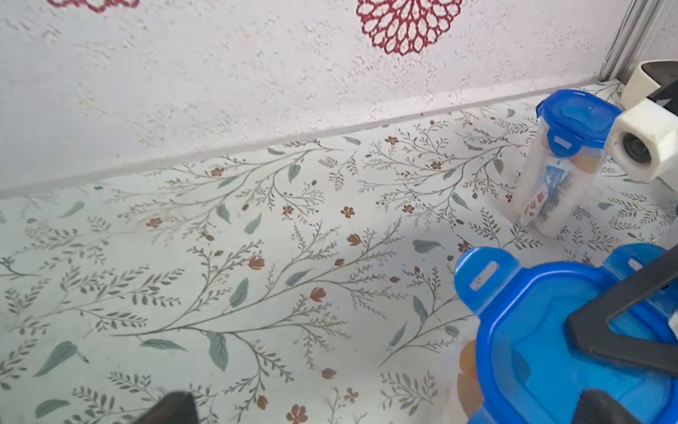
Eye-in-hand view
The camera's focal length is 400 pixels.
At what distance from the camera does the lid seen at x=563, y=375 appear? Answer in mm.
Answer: 155 mm.
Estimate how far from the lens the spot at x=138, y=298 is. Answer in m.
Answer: 0.417 m.
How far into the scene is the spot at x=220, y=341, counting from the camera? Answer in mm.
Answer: 385 mm.
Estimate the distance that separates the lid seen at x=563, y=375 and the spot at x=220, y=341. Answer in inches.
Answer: 12.0 in.
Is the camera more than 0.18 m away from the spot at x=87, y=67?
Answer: Yes.
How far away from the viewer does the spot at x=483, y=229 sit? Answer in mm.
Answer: 462 mm.
